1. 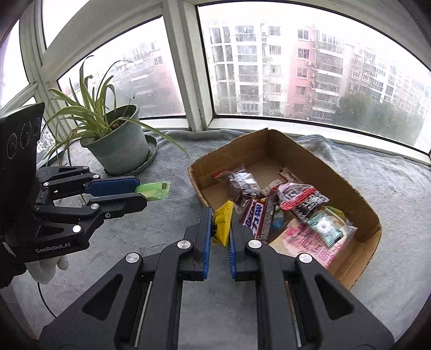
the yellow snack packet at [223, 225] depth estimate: 9.7 cm.
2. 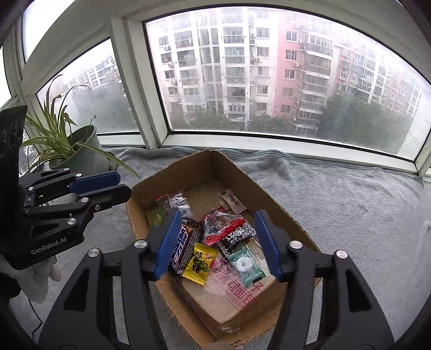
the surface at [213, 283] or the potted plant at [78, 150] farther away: The potted plant at [78, 150].
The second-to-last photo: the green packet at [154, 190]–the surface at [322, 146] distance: 33.7 cm.
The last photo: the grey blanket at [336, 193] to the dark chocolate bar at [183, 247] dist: 29.3 cm.
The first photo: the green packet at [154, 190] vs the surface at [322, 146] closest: The green packet at [154, 190].
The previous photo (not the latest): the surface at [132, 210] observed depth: 13.6 cm.
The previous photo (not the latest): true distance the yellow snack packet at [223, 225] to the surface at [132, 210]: 9.1 cm.
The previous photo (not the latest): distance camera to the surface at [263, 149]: 30.5 cm.
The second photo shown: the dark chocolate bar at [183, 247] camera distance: 18.7 cm.
